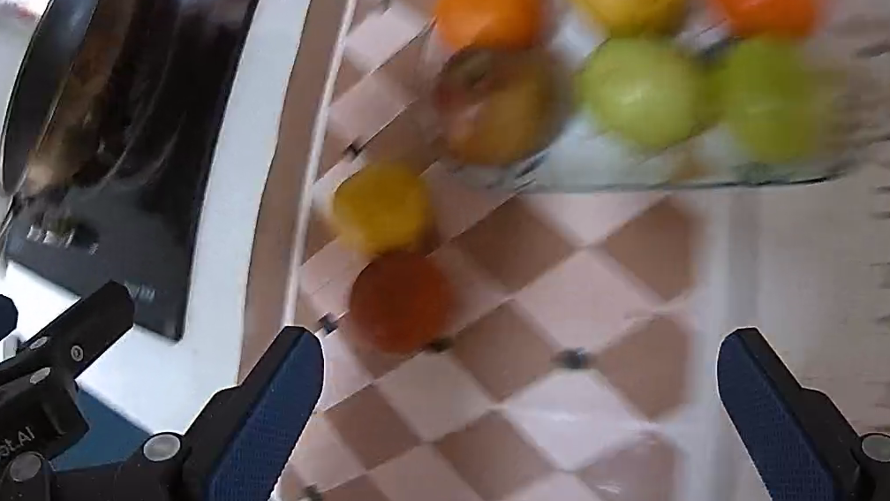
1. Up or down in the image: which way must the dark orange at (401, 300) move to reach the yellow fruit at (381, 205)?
Up
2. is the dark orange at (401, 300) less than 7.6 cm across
Yes
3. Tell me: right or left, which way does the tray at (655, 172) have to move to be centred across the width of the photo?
Left
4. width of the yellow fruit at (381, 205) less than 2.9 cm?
No
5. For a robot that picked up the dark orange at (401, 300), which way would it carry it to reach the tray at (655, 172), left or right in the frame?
Right
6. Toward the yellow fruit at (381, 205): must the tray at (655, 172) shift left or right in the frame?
Left
